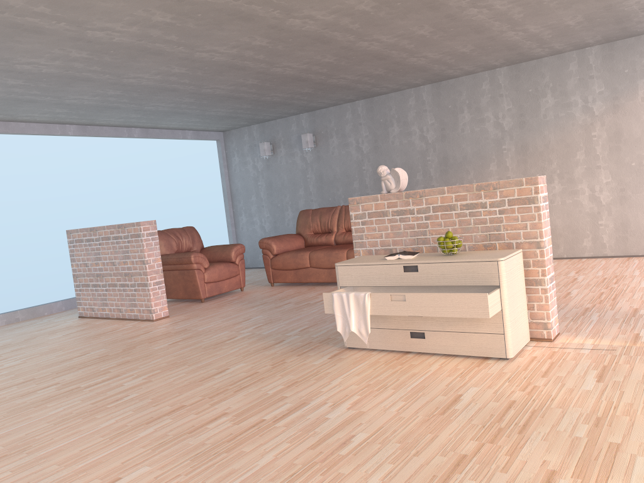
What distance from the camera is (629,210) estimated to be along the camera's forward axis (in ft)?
21.1

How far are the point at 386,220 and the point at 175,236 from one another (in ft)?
13.0

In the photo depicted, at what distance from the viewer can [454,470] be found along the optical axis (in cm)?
209

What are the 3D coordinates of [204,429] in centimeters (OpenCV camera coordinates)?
(-58, 93, 276)

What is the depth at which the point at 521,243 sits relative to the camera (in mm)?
3590

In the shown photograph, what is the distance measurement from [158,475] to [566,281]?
4448 millimetres

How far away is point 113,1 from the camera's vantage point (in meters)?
3.56

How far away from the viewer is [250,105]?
25.2 ft

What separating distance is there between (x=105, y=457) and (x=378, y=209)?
96.8 inches

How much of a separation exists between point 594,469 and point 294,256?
17.5ft

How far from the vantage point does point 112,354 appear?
4.59 metres

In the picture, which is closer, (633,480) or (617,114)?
(633,480)

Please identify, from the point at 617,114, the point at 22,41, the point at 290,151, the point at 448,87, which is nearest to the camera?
the point at 22,41

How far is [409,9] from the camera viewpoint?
4388mm

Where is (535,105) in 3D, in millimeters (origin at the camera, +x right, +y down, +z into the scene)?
(2636, -1673, 6884)

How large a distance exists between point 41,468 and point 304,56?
166 inches

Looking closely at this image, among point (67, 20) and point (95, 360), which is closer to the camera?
point (67, 20)

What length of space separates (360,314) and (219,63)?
3064mm

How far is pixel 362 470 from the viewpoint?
85.4 inches

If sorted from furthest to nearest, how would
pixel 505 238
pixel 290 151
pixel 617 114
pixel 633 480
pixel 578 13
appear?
pixel 290 151, pixel 617 114, pixel 578 13, pixel 505 238, pixel 633 480

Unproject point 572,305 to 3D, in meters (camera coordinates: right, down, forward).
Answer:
(2.01, 0.51, 4.47)

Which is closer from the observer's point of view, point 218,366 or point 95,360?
point 218,366

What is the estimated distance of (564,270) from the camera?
6090 millimetres
